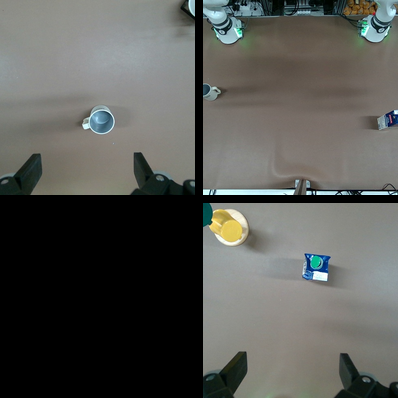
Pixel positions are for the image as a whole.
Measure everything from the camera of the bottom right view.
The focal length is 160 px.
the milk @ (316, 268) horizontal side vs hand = right
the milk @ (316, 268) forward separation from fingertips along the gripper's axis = 26.6 centimetres
